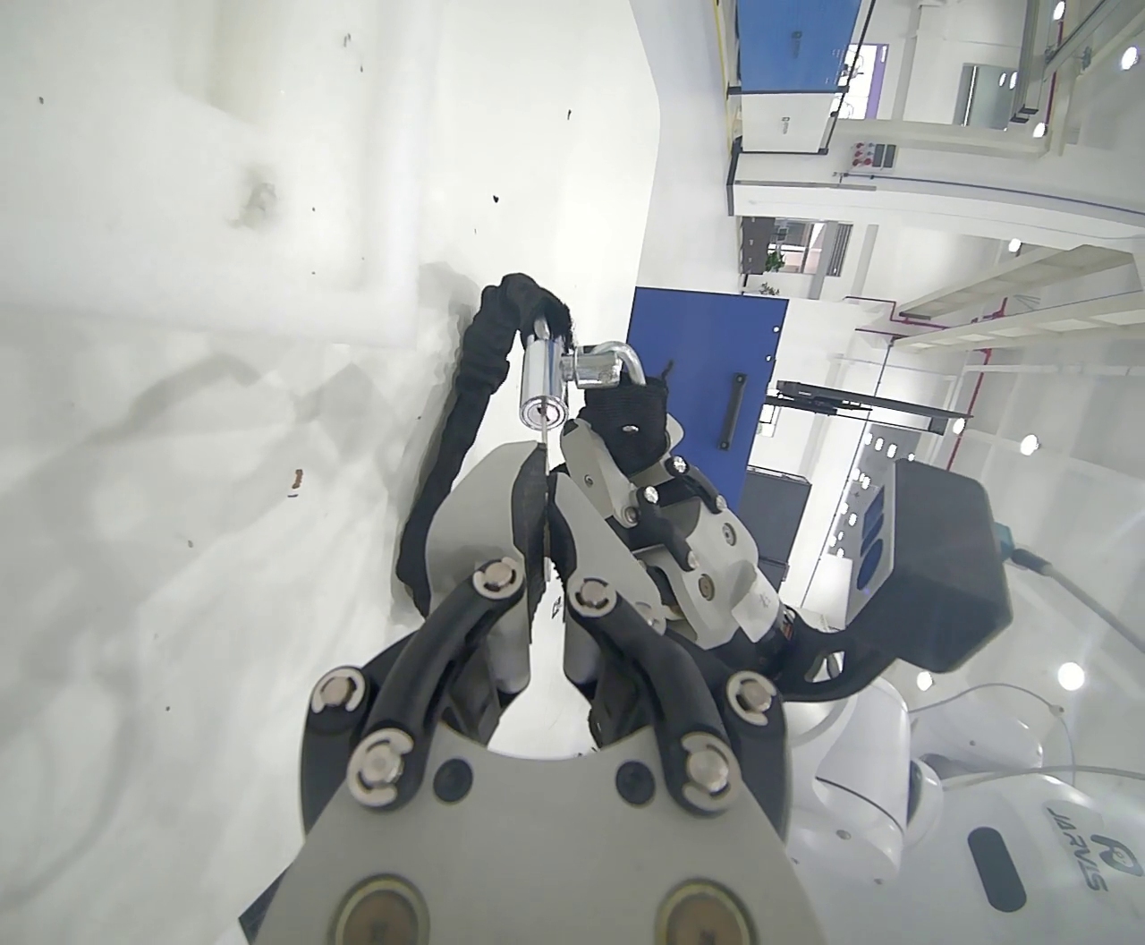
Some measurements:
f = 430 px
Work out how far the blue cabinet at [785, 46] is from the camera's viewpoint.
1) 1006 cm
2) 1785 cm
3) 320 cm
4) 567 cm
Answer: 3
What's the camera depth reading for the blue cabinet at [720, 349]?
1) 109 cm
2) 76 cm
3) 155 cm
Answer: 2
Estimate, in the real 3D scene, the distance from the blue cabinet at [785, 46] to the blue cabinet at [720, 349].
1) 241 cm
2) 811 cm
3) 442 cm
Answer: 3
